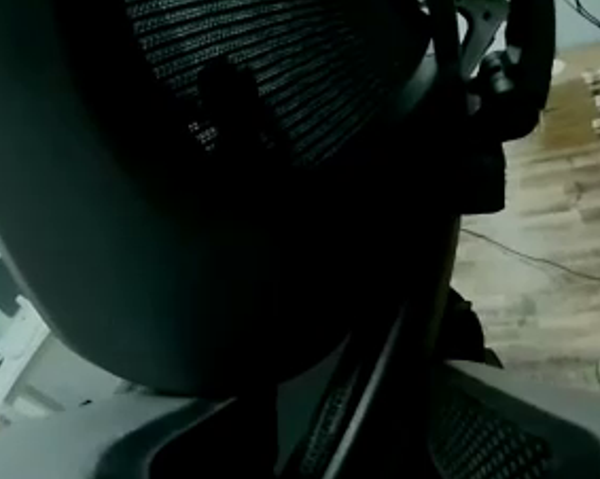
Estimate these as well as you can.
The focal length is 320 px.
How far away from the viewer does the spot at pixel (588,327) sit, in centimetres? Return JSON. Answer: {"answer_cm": 80}
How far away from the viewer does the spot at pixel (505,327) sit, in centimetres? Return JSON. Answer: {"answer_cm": 98}
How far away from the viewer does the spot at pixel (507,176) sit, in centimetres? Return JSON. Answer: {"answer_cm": 146}
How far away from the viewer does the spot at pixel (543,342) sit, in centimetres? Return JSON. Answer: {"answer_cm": 86}
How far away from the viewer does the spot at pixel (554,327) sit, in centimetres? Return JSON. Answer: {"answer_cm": 87}
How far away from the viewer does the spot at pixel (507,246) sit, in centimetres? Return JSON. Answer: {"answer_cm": 119}
